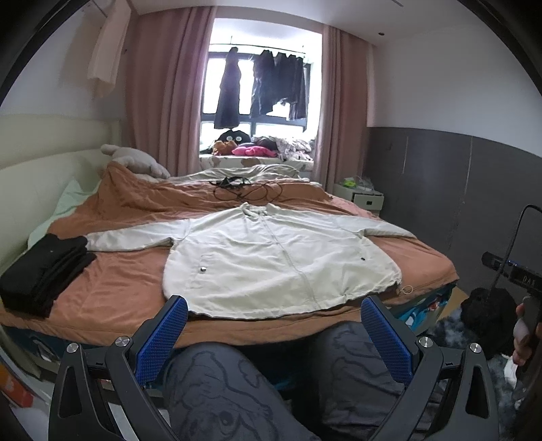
deeper object, the cream zip-front jacket near (271, 261) vs the point at (199, 63): the point at (199, 63)
deeper object, the point at (305, 213) vs the point at (138, 93): the point at (138, 93)
deeper object, the point at (337, 221) vs the point at (191, 142): the point at (191, 142)
deeper object, the point at (397, 171) vs the point at (170, 111): the point at (397, 171)
